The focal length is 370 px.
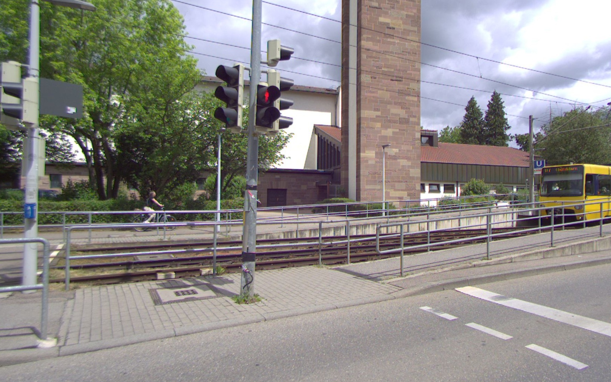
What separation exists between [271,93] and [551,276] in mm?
5831

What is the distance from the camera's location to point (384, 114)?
91.7 ft

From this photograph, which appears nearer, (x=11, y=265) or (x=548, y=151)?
(x=11, y=265)

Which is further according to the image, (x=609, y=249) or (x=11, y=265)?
(x=609, y=249)

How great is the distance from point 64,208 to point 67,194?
208 inches

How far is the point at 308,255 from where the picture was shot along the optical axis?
888cm

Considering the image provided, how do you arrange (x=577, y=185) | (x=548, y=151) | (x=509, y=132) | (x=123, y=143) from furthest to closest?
1. (x=509, y=132)
2. (x=548, y=151)
3. (x=577, y=185)
4. (x=123, y=143)

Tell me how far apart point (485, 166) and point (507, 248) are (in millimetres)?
29085

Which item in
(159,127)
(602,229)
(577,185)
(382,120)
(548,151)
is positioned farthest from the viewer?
(548,151)

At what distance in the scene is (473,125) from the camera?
56114mm

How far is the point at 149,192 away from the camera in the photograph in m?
17.8

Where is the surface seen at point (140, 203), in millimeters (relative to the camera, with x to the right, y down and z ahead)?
(-6779, 498, 15532)

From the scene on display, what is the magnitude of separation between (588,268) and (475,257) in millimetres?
2267

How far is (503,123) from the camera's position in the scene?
5431 cm

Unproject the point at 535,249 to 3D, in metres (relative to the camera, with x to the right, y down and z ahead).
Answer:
(5.16, 1.25, 8.19)

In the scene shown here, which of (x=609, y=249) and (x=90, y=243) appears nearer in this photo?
(x=609, y=249)

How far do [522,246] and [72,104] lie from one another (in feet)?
30.3

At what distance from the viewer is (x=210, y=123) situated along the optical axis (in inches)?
691

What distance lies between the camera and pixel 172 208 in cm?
1455

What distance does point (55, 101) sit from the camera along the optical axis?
18.4 ft

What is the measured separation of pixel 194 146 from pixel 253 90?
13628 millimetres

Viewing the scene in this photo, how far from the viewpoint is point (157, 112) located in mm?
16598

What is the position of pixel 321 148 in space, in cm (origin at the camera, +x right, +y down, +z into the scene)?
(183, -463, 4221)
